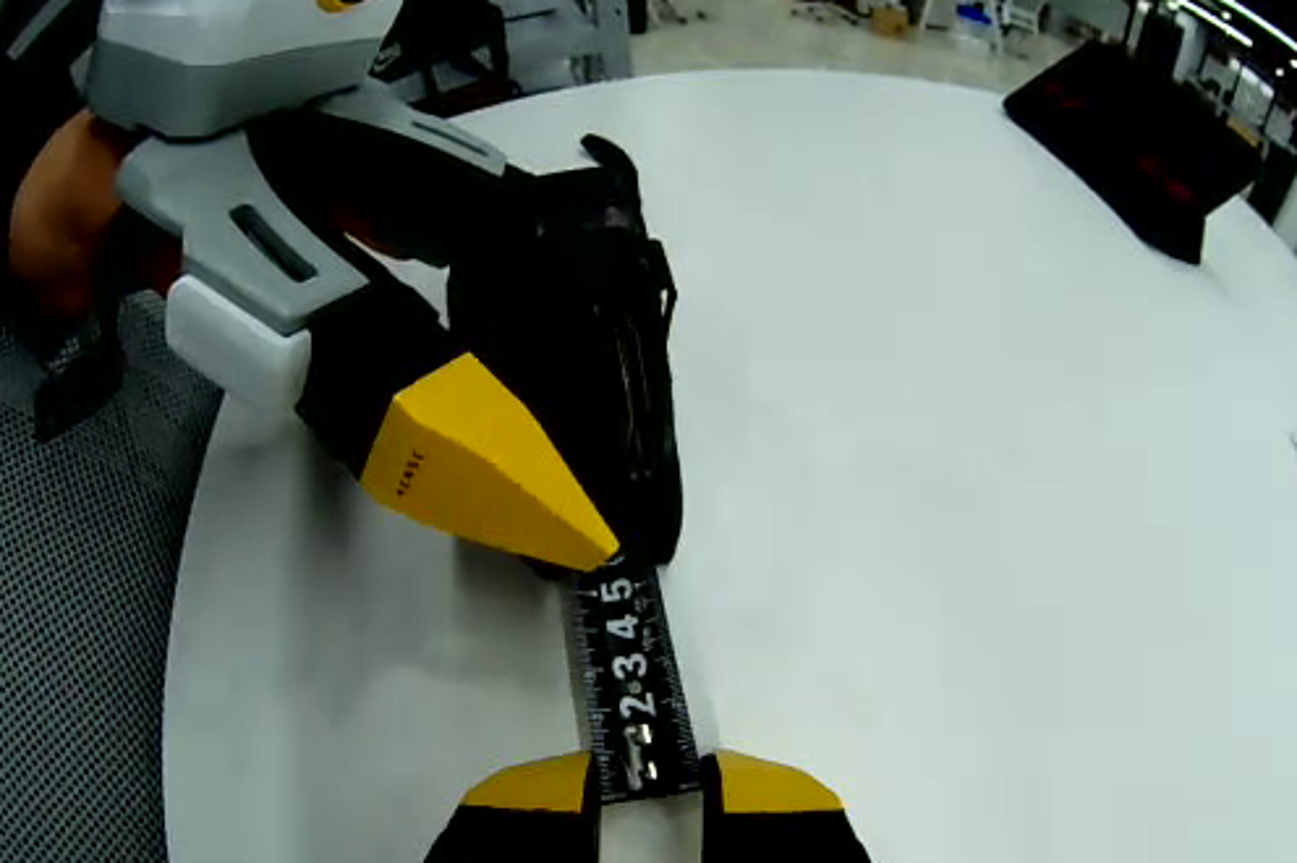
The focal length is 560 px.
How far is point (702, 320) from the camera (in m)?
0.191
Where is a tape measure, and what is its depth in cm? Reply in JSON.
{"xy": [626, 676], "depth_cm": 11.6}
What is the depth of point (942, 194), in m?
0.230
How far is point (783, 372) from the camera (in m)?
0.177
